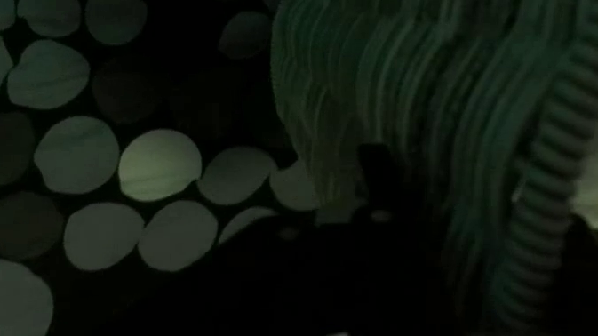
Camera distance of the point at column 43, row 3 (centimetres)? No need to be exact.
40
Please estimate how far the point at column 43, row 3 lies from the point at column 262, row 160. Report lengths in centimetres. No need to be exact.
17
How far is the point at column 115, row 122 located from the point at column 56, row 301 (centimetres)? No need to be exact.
14
